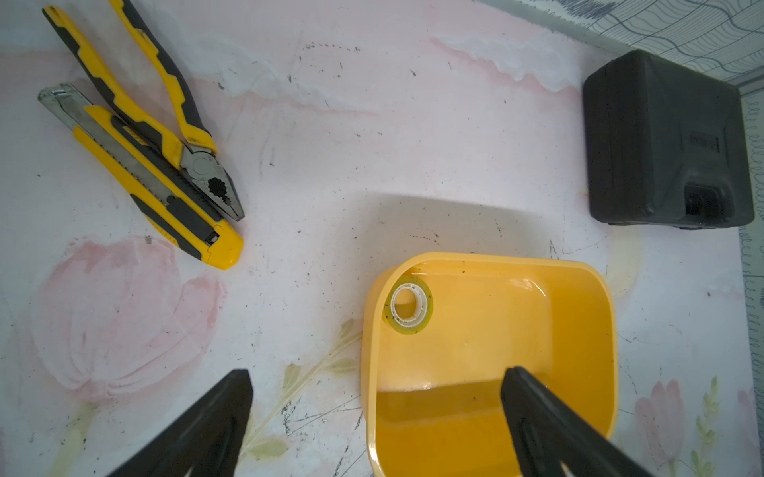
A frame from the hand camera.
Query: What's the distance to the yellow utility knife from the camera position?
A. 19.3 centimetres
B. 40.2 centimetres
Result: A. 19.3 centimetres
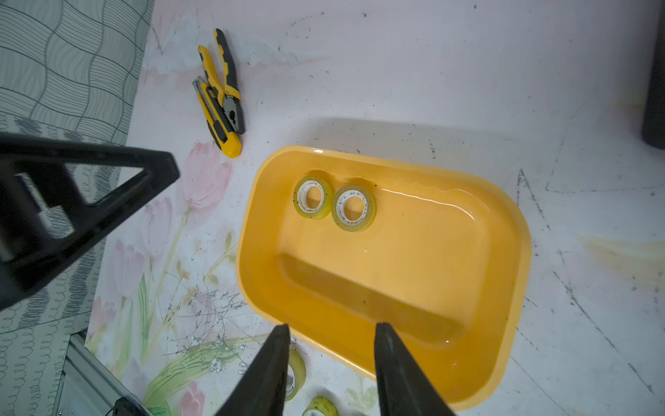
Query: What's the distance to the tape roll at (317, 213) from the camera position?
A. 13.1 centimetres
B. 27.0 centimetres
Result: B. 27.0 centimetres
